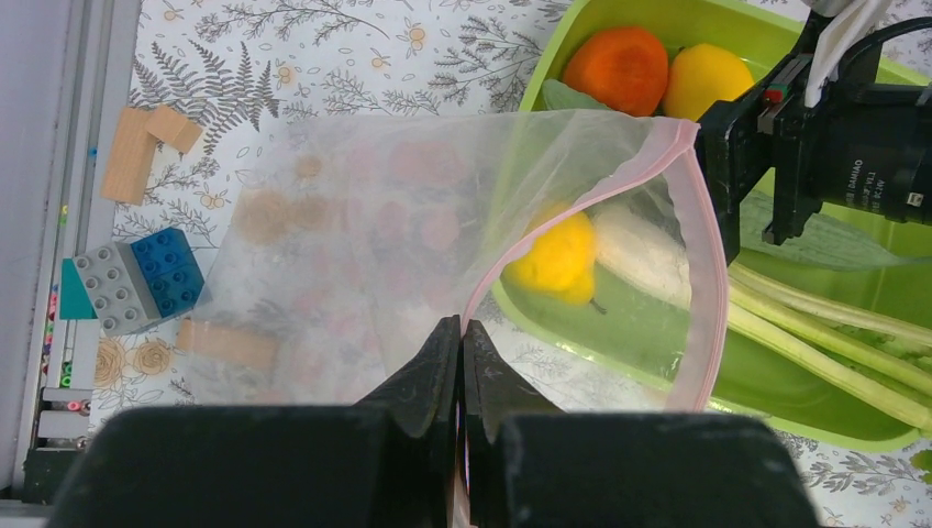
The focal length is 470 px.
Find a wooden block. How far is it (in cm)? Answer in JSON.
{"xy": [134, 143], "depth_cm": 37.2}
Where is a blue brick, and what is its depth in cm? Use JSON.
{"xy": [163, 253], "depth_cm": 36.2}
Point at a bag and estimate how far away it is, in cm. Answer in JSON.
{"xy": [396, 208], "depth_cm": 39.2}
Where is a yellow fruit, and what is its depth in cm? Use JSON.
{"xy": [710, 74], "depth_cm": 35.5}
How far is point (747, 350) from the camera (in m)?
0.40
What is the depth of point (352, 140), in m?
0.39
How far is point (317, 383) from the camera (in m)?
0.38
